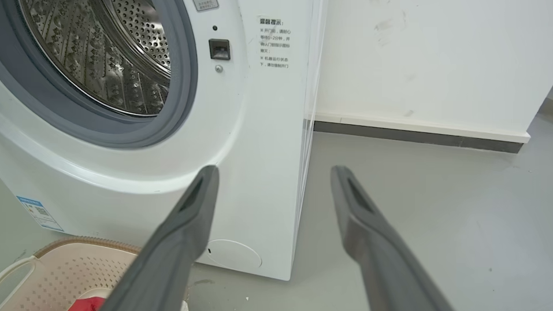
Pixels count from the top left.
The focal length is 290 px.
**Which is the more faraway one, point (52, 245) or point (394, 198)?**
point (394, 198)

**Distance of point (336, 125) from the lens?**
approximately 1019mm

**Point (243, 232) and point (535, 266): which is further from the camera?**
point (535, 266)

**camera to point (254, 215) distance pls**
approximately 458mm

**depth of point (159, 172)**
approximately 464mm

